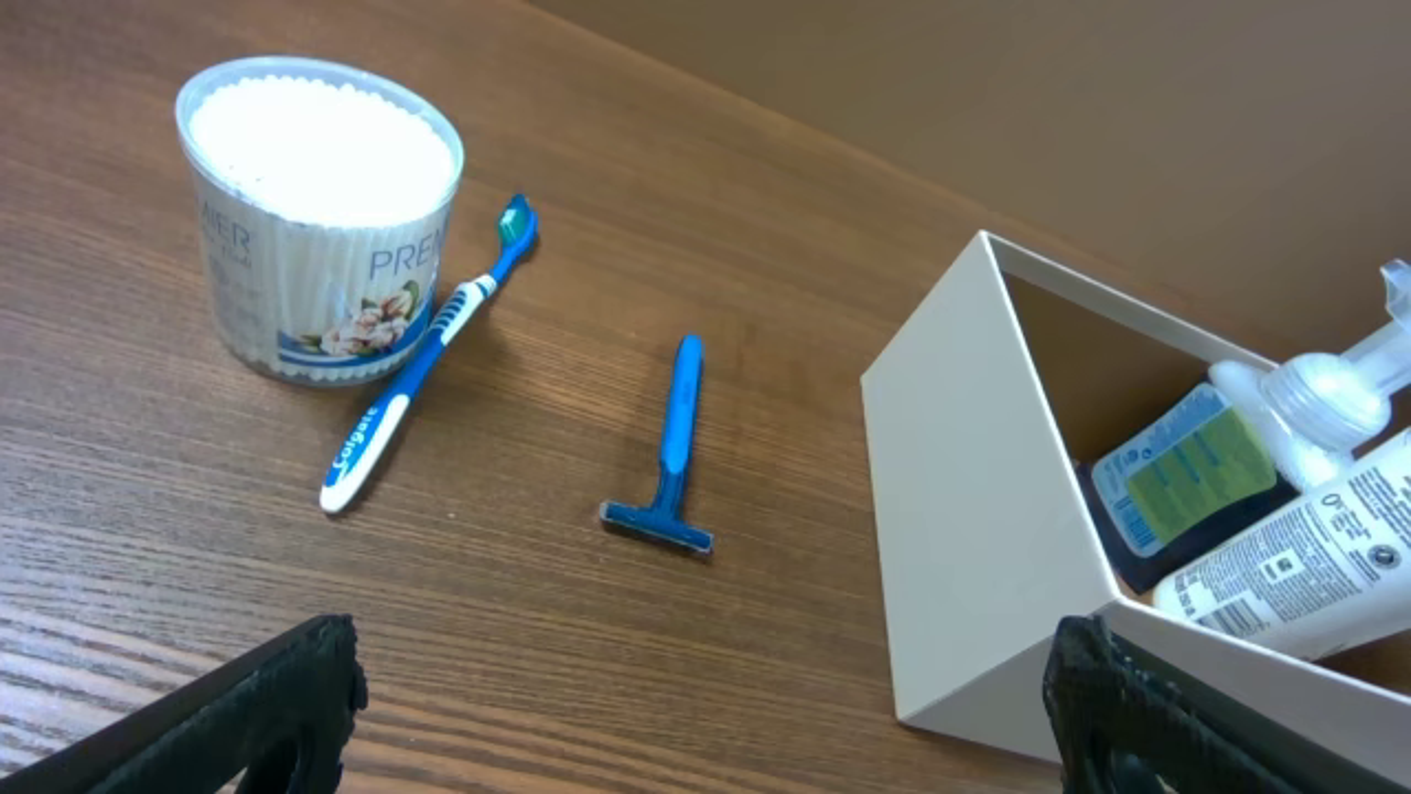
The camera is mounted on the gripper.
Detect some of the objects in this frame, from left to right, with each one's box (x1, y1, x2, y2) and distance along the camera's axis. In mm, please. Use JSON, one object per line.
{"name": "cotton swab container", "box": [176, 57, 463, 386], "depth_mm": 211}
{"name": "blue and white toothbrush", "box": [320, 194, 538, 514], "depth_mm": 238}
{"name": "blue razor", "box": [600, 335, 714, 556], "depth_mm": 269}
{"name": "white box", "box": [862, 232, 1411, 785], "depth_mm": 246}
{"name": "white bottle", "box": [1089, 260, 1411, 591], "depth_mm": 311}
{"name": "white bottle", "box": [1153, 430, 1411, 659], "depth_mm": 260}
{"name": "white pump bottle", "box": [1153, 260, 1411, 657], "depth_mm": 260}

